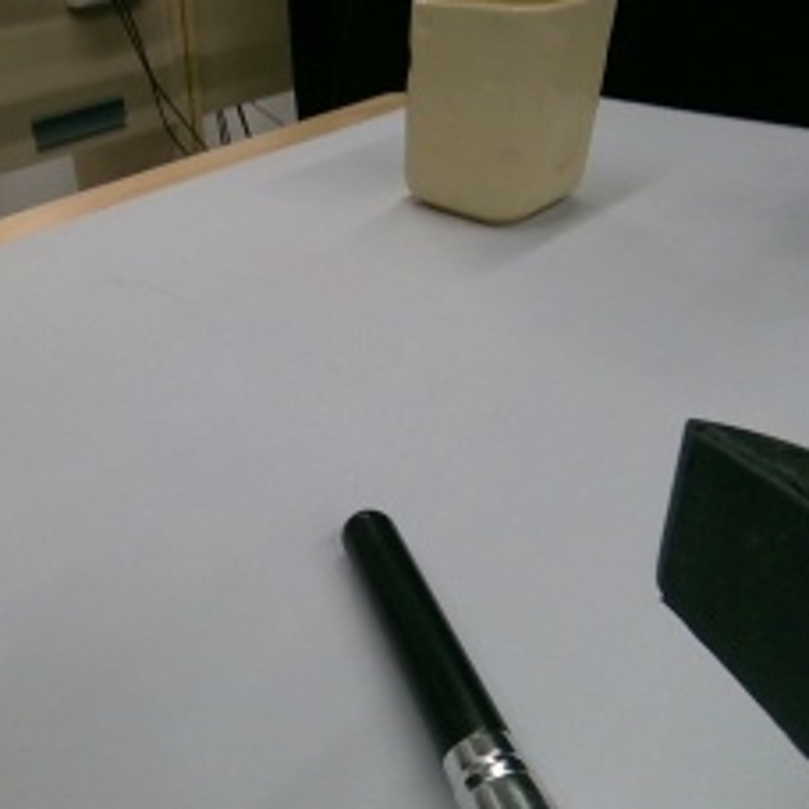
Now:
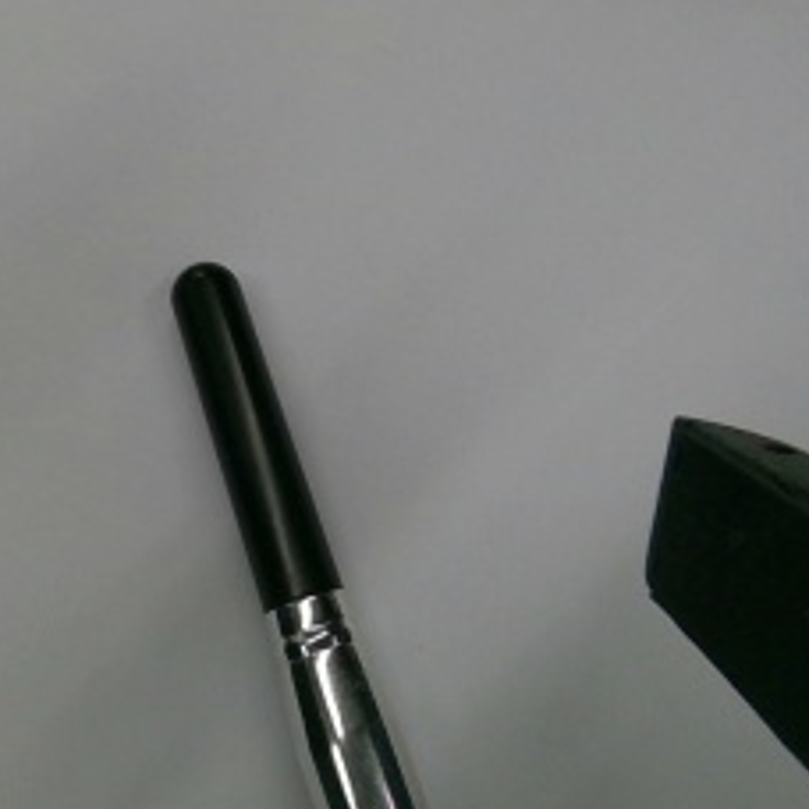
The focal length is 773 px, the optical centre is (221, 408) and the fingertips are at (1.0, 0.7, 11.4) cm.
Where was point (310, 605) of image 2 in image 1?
[484, 743]
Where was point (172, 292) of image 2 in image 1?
[342, 532]
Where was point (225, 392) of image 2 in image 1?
[392, 589]
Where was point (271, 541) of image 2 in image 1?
[441, 690]
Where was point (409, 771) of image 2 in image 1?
out of view
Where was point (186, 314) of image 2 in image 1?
[354, 543]
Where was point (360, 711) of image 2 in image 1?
out of view
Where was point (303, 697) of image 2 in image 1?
out of view
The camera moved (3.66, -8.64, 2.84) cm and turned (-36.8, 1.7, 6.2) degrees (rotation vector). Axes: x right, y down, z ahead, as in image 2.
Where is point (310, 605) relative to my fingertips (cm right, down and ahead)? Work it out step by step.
Same point in image 1: (484, 743)
Lens distortion: small
With the camera's turn undone = (484, 743) rotated by (36.8, -1.7, -6.2) degrees = (452, 197)
Disparity in y = 197 - 605 = -408 px
Pixels from centre = 197 - 408 = -211 px
Depth = (focal length * move down - pixels from centre * move ahead) / disparity = (773 * (-8.64) - (-211) * 2.84) / (-408) = (-6678.72 - (-599.24)) / (-408) = -6079.48 / (-408) = 14.9 cm
Right of the camera = (x - centre x) * depth / focal length = (310 - 221) * 14.9 / 773 = 1.7 cm
Down from the camera = (y - centre y) * depth / focal length = (605 - 408) * 14.9 / 773 = 3.8 cm
Offset = (right, down, depth) - fingertips = (1.7, 3.8, 14.9) - (1.0, 0.7, 11.4) = (0.7, 3.1, 3.5) cm
Between the fingers? no
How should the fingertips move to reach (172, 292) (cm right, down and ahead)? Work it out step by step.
Same point in image 1: (342, 532)
Lens distortion: small
With the camera's turn undone = (342, 532) rotated by (36.8, -1.7, -6.2) degrees = (315, -11)
Disparity in y = -11 - 292 = -303 px
Pixels from centre = -11 - 408 = -419 px
Depth = (focal length * move down - pixels from centre * move ahead) / disparity = (773 * (-8.64) - (-419) * 2.84) / (-303) = (-6678.72 - (-1189.96)) / (-303) = -5488.76 / (-303) = 18.1 cm
Right of the camera = (x - centre x) * depth / focal length = (172 - 221) * 18.1 / 773 = -1.1 cm
Down from the camera = (y - centre y) * depth / focal length = (292 - 408) * 18.1 / 773 = -2.7 cm
Offset = (right, down, depth) - fingertips = (-1.1, -2.7, 18.1) - (1.0, 0.7, 11.4) = (-2.1, -3.4, 6.7) cm
Between the fingers? no
